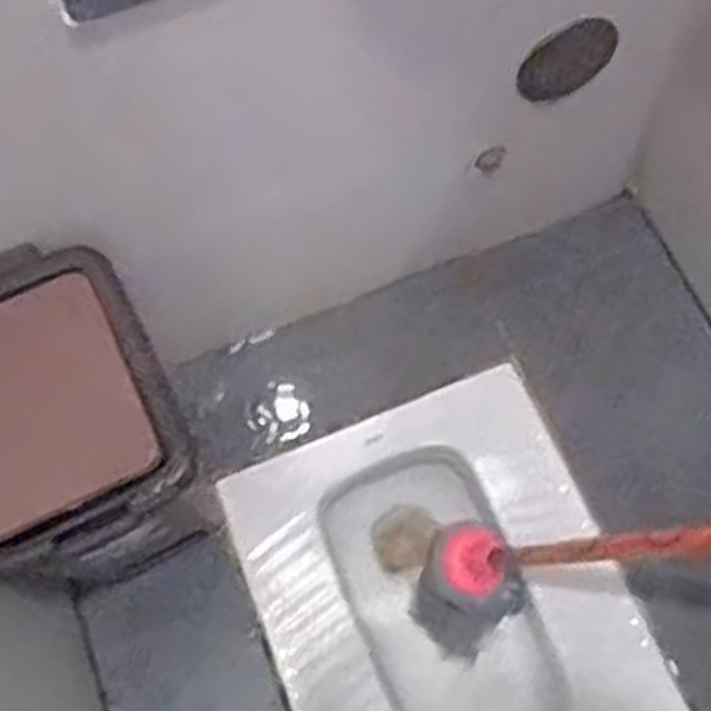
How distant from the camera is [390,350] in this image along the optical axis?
1263 mm

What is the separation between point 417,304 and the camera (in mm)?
1263

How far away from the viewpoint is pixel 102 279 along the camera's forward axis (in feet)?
3.019

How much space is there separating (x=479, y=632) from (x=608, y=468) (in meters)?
0.254

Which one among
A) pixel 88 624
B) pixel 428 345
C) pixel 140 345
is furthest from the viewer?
pixel 428 345

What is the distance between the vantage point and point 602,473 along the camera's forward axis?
1.246m

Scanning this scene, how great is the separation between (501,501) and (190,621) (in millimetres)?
399

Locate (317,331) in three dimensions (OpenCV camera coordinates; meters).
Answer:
(-0.048, -0.030, 1.252)

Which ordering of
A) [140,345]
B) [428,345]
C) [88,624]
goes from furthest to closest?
[428,345] → [88,624] → [140,345]

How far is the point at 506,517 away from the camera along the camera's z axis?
1.222 meters

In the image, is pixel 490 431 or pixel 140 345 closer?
pixel 140 345

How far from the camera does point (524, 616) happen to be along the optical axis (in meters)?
1.192

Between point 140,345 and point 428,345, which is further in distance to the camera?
point 428,345

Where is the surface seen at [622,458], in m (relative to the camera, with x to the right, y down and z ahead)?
(0.330, 0.127, 1.253)

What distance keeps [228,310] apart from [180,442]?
356 millimetres

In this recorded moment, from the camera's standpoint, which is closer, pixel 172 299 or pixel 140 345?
pixel 140 345

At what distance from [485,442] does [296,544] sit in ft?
0.858

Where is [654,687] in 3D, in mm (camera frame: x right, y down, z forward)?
(334, 371, 1142)

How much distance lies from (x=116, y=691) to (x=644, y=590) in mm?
606

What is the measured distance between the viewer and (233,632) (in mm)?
1217

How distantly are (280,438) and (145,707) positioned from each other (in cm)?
34.3

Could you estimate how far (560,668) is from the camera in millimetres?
1161

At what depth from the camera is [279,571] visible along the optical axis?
1173mm
